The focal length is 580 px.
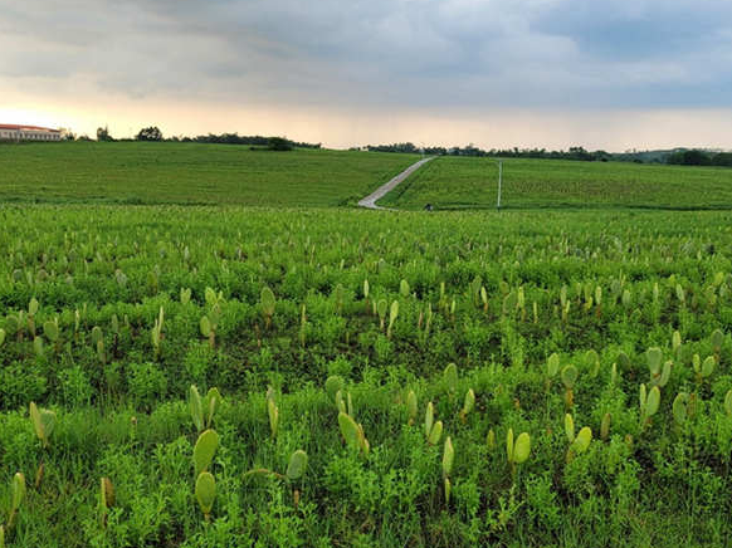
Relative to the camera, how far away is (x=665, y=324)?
625 cm

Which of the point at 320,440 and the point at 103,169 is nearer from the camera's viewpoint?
the point at 320,440

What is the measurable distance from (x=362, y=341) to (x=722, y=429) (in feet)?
10.7

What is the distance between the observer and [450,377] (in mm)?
4489

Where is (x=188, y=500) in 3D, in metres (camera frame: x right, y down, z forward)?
(-0.97, 1.24, 3.15)

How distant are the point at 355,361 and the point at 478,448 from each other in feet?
6.83

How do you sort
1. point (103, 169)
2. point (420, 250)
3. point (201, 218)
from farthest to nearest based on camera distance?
point (103, 169), point (201, 218), point (420, 250)

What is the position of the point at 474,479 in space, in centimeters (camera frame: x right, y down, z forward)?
(65, 123, 340)

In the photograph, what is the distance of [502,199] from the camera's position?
154 ft

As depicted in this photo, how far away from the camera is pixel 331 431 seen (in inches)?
161

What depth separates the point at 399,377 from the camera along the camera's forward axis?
5203mm

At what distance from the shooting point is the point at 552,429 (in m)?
3.98

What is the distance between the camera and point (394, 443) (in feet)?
12.7

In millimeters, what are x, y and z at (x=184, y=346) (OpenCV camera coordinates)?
(-1774, 714, 5740)

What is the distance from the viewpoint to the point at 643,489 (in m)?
3.56

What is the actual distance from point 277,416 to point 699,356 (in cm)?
391

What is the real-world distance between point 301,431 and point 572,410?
205 centimetres

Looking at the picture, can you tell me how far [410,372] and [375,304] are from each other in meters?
1.25

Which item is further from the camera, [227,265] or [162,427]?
[227,265]

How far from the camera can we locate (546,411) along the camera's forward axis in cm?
432

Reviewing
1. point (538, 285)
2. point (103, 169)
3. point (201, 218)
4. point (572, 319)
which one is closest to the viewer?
point (572, 319)

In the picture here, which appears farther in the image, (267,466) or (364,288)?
(364,288)

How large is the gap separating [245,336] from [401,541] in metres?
3.45
